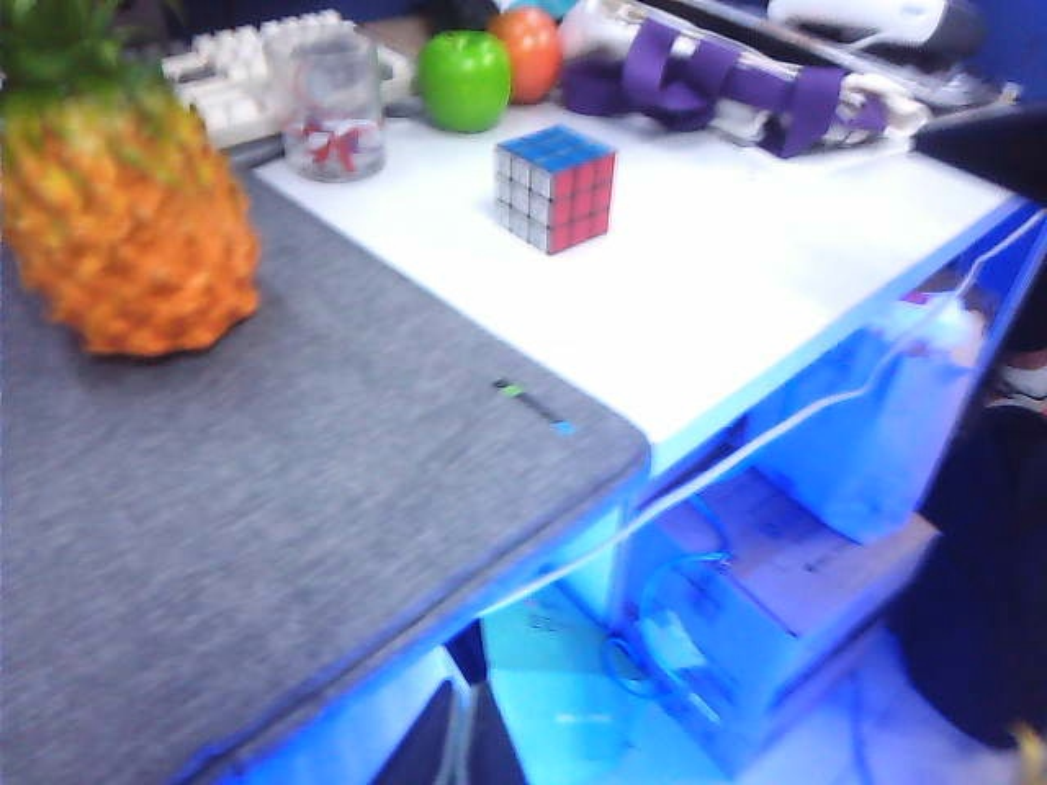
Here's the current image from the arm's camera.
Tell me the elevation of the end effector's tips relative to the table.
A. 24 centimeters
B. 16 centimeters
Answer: B
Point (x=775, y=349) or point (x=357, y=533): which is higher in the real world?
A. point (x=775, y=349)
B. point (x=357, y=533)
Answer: B
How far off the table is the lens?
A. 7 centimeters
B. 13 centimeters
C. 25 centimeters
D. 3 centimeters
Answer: C
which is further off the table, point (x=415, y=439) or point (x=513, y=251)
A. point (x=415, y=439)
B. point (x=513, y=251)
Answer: A
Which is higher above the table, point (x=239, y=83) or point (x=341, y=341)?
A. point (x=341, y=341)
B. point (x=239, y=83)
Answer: B
